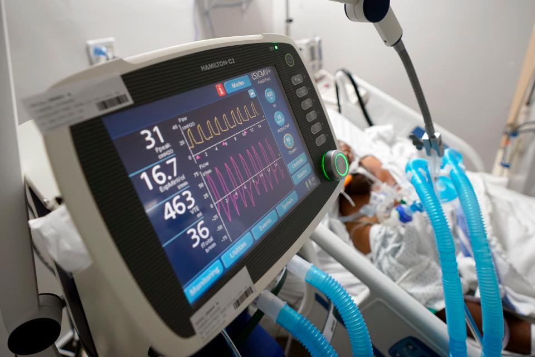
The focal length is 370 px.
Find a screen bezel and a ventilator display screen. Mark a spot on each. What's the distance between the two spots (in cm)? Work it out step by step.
Screen bezel: at (135, 216), depth ≈ 28.2 cm
Ventilator display screen: at (215, 170), depth ≈ 35.0 cm
Difference in the image plane ≈ 6.3 cm
Depth difference = 35.0 - 28.2 = 6.8 cm
Total distance = sqrt(difference in the image plane^2 + depth difference^2) = sqrt(6.3^2 + 6.8^2) = 9.3 cm
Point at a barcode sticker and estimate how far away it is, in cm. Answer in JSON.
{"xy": [78, 102], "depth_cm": 26.7}
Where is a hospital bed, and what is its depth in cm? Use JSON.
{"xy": [385, 113], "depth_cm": 132.8}
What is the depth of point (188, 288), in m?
0.310
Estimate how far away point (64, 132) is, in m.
0.256
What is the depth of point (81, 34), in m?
0.810
